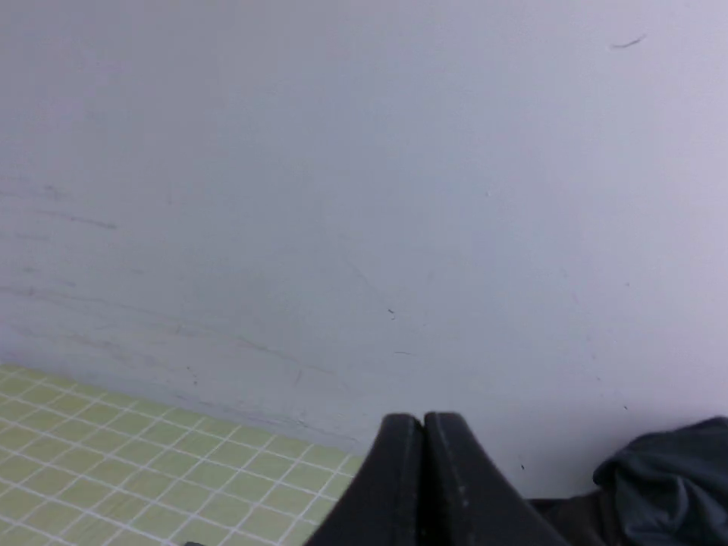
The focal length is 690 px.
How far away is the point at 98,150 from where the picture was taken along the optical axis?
2.377ft

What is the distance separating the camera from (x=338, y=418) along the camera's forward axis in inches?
29.79

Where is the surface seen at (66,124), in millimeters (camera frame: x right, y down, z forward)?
(-303, -151, 727)

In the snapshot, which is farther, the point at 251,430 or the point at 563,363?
the point at 251,430

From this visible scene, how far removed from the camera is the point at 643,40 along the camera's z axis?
0.493 metres

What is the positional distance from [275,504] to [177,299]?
0.247m

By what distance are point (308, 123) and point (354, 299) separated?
0.176 m

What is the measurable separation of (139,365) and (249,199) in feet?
0.944

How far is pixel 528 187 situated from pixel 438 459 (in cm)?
50.0

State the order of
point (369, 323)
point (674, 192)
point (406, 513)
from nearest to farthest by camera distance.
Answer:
point (406, 513) → point (674, 192) → point (369, 323)

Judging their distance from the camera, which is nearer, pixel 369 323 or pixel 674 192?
pixel 674 192

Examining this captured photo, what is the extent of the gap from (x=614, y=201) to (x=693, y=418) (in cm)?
21.6

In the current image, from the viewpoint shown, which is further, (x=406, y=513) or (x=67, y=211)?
(x=67, y=211)

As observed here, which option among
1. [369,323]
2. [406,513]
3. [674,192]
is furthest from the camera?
[369,323]

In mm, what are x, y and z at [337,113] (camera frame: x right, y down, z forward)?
(-23, -140, 606)

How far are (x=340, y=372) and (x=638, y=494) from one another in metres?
0.316

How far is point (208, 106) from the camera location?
65.2cm

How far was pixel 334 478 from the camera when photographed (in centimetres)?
73.1

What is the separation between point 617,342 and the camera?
1.958 ft

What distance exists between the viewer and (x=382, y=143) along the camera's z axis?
1.975ft

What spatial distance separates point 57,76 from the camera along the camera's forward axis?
0.705 metres

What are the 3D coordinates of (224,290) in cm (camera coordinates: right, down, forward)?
(-14.8, 1.9, 74.0)

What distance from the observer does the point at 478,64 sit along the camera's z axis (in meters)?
0.543
